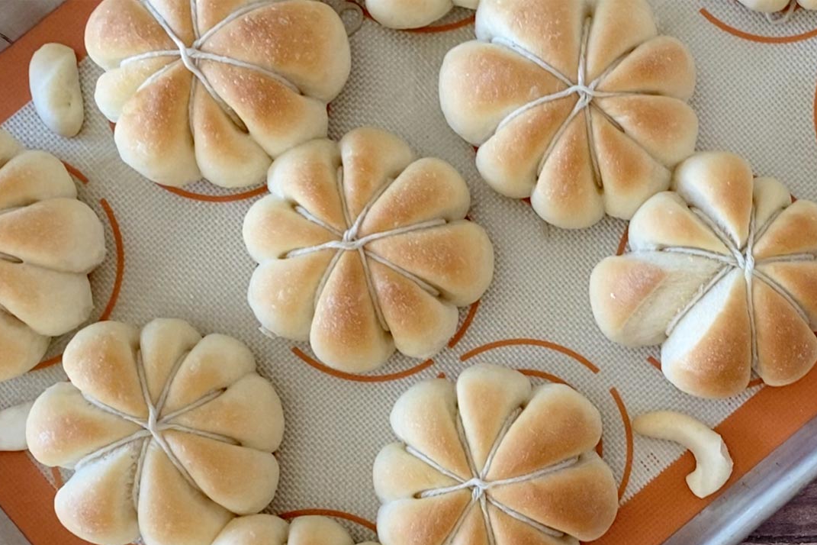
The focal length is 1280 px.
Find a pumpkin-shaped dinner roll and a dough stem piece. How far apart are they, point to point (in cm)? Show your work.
Pumpkin-shaped dinner roll: pixel (159, 436), depth ≈ 44.6 cm
Dough stem piece: pixel (693, 442), depth ≈ 46.8 cm
Difference across the image ≈ 19.1 cm
Depth difference = 46.8 - 44.6 = 2.2 cm
Total distance = √(difference across the image² + depth difference²) = √(19.1² + 2.2²) = 19.2 cm
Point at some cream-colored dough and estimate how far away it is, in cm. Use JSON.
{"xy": [723, 280], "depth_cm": 45.1}
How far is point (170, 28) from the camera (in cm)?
45.3
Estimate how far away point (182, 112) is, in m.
0.455
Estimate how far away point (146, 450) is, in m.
0.448
